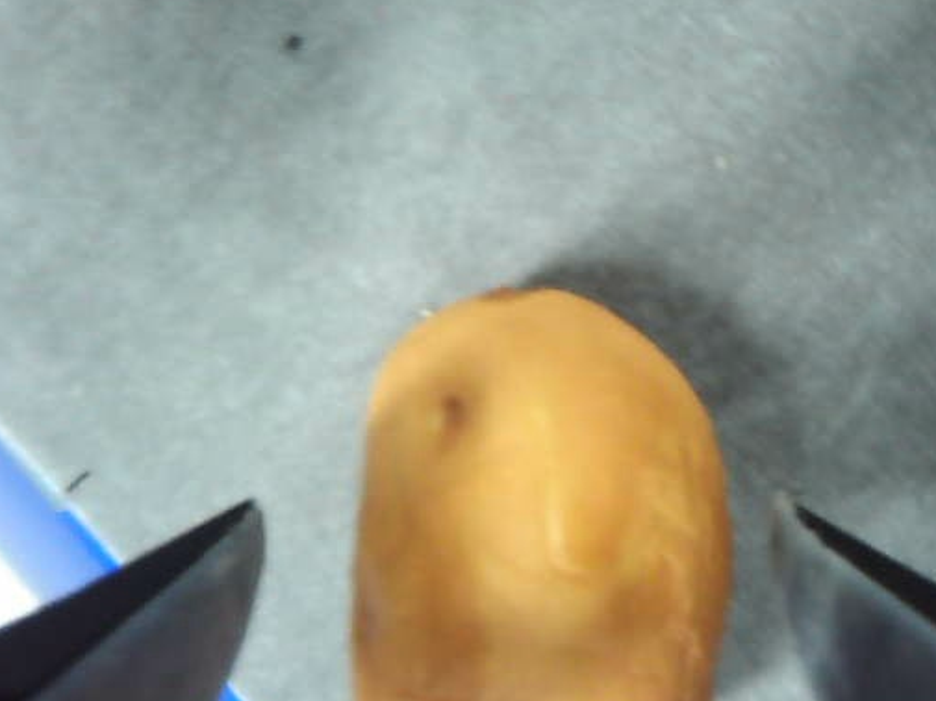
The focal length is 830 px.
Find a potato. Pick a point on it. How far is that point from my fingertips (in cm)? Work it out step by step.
Where the fingertips would meet: pixel (529, 520), depth ~ 13.4 cm
Potato: pixel (542, 557), depth ~ 10.0 cm
Ahead = object depth - fingertip depth = 10.0 - 13.4 = -3.4 cm
Right of the fingertips ~ 0.2 cm
Down from the fingertips ~ -0.2 cm
Distance = sqrt(ahead**2 + right**2 + down**2) = sqrt((-3.4)**2 + 0.2**2 + (-0.2)**2) = 3.4 cm
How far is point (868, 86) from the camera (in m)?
0.14
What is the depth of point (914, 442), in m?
0.15
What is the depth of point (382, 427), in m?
0.13
